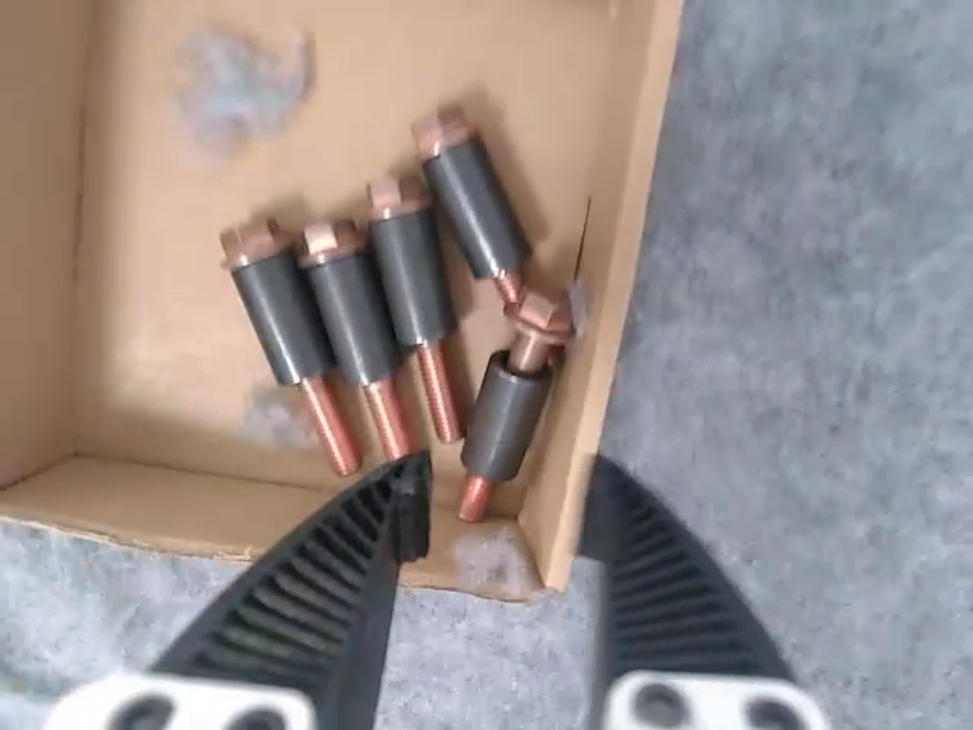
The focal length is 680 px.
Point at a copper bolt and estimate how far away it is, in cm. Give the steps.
Position in the image: (320, 394)
Opposite edges: (312, 379), (350, 474)
Span in the image = sqrt((350 - 312)^2 + (474 - 379)^2) = 102 px
Real span ≈ 3.1 cm
Distance = focal length * real span / span in the image = 680 * 3.1 / 102 = 20.7 cm
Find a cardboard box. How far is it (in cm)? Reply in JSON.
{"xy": [133, 364], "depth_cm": 20.4}
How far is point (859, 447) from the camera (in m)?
0.210
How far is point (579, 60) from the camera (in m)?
0.191
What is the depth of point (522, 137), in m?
0.195
